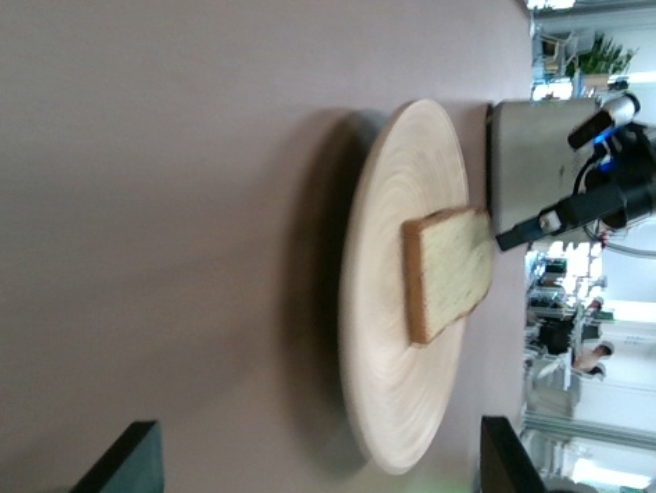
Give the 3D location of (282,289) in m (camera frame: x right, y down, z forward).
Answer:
(-0.027, 0.026, 0.327)

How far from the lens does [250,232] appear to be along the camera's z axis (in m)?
0.294

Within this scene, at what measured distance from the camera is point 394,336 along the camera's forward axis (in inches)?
18.41

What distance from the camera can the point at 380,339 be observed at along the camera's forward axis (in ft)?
1.441

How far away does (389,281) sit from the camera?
1.482 ft

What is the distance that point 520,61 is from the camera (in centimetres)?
126.7

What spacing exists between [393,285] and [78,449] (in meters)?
0.297

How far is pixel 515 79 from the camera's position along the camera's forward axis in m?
1.183

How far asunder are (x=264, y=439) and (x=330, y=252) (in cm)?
13.3

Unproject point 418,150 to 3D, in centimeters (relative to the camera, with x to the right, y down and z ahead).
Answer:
(8.1, -8.6, 47.4)

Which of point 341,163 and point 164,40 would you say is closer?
point 164,40

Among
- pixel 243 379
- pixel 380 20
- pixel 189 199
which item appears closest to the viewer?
pixel 189 199

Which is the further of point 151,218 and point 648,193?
point 648,193

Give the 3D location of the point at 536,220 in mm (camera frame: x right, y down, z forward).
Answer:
(241, -31, 608)

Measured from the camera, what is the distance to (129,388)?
0.224 metres

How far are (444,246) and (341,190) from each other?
0.164 metres

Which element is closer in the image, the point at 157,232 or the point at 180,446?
the point at 157,232

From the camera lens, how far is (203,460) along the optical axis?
0.880 ft

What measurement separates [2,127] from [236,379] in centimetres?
16.9

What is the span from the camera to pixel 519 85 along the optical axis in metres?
1.255

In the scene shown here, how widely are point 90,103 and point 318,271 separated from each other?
7.83 inches

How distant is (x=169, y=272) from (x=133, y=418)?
6.2 cm

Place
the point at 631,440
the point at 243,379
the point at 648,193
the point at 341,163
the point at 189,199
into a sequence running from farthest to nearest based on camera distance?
the point at 631,440, the point at 648,193, the point at 341,163, the point at 243,379, the point at 189,199
